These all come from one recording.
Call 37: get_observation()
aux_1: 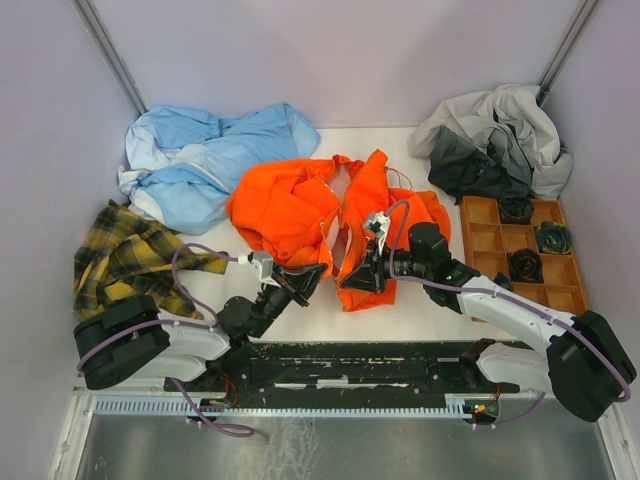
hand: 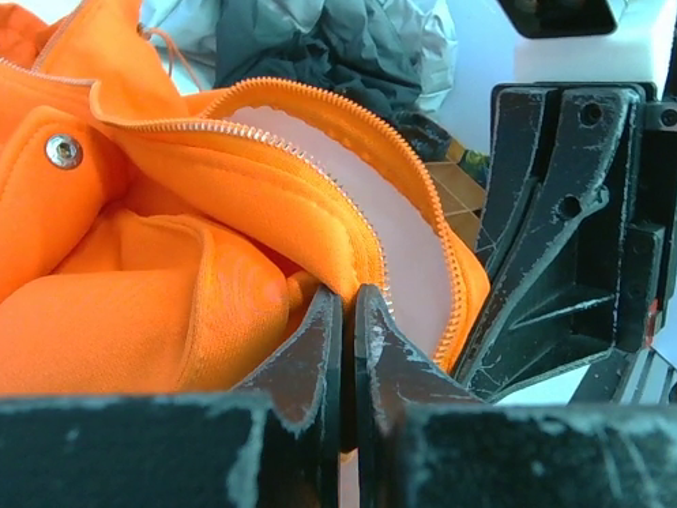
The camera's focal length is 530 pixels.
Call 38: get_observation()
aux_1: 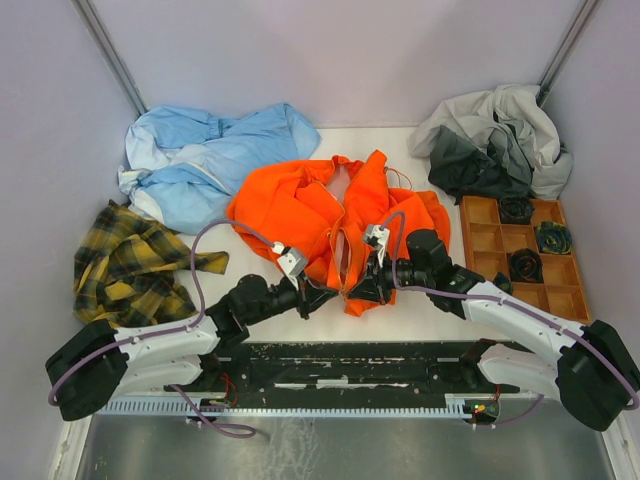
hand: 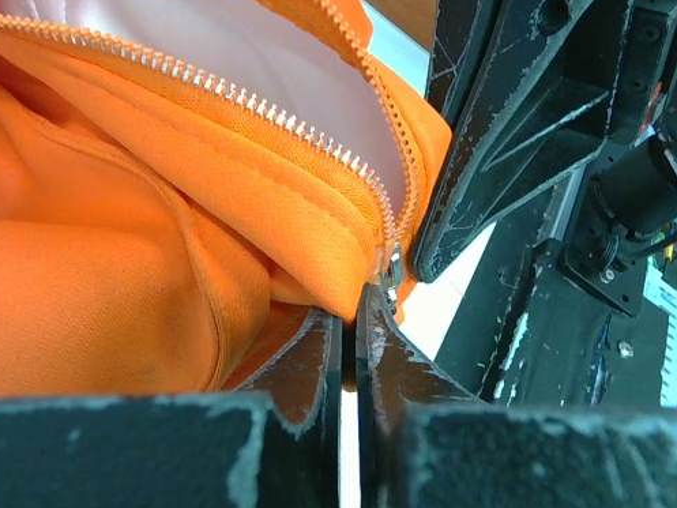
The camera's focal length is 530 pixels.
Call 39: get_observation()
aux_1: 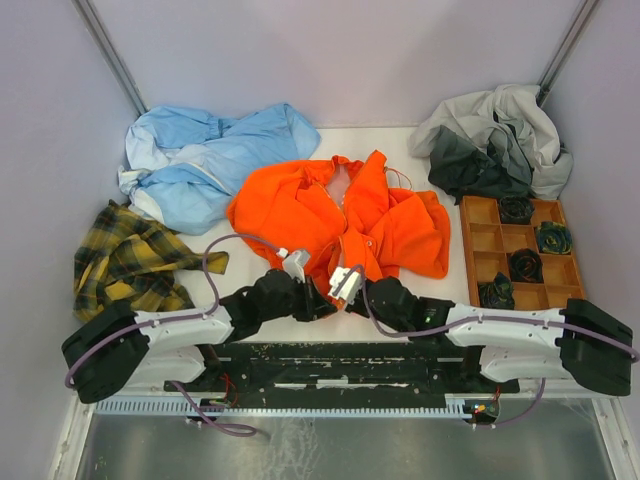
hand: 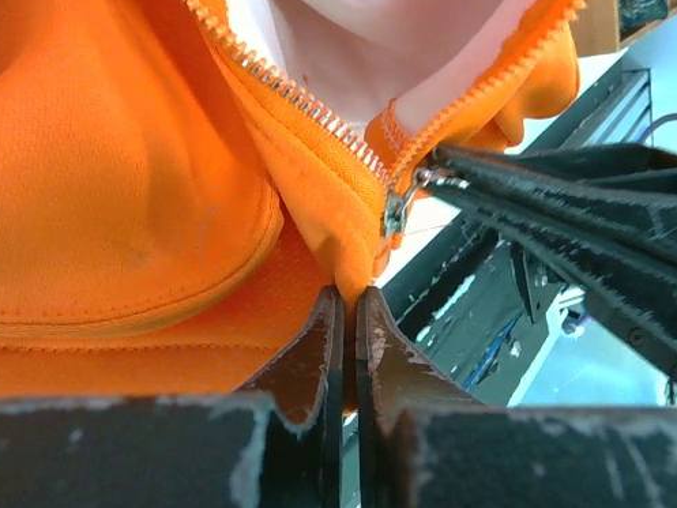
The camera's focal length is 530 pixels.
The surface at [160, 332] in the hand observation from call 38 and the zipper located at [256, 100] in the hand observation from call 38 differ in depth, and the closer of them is the zipper located at [256, 100] in the hand observation from call 38.
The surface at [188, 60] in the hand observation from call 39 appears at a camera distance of 147 millimetres.
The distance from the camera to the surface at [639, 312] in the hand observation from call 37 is 193 millimetres.
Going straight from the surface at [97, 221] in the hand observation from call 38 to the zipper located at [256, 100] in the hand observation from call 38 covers 59 millimetres.
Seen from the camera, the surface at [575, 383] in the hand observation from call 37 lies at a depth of 539 millimetres.
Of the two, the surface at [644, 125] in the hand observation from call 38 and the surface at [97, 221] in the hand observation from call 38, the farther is the surface at [644, 125] in the hand observation from call 38.
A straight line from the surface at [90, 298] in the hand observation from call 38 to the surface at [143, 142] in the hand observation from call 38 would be 38 millimetres long.
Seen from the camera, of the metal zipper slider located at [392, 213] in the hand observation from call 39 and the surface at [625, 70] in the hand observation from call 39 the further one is the surface at [625, 70] in the hand observation from call 39.
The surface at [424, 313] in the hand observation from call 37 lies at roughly 160 millimetres from the camera.
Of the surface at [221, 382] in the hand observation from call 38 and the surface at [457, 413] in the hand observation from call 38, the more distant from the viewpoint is the surface at [221, 382] in the hand observation from call 38.
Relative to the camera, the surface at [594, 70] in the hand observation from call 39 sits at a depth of 467 millimetres.
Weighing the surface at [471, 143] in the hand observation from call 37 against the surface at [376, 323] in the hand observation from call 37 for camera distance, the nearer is the surface at [376, 323] in the hand observation from call 37.
